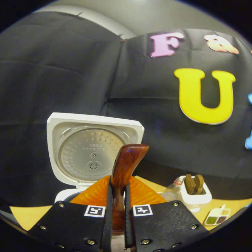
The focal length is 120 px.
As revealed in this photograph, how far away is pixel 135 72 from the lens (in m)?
0.70

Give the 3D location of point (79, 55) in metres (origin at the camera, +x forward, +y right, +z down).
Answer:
(0.698, -0.367, -0.671)

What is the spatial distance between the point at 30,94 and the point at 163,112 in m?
0.92

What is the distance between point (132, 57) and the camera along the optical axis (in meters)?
0.72

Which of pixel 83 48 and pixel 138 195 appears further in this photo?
pixel 83 48

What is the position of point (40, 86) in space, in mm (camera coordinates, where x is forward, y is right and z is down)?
(595, -614, -337)

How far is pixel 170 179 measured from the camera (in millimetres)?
567

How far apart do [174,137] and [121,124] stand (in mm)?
439

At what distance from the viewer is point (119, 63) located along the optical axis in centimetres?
78.7

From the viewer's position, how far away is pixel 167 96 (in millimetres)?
593

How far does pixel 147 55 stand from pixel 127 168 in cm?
85.2

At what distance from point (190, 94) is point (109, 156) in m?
0.52

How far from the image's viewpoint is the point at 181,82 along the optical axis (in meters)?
0.52

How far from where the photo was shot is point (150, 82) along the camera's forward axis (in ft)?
2.10

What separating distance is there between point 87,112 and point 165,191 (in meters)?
0.75

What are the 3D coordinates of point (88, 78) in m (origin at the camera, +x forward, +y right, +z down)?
(0.778, -0.291, -0.430)

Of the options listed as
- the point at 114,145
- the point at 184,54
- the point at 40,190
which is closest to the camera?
the point at 114,145

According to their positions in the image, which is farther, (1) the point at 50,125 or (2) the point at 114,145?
(2) the point at 114,145

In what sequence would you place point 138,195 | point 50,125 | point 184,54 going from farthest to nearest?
point 184,54 > point 50,125 > point 138,195

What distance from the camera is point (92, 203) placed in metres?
0.07

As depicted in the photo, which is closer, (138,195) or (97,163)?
(138,195)

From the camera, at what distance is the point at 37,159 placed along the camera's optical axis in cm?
65.6

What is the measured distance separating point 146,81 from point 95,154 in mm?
603
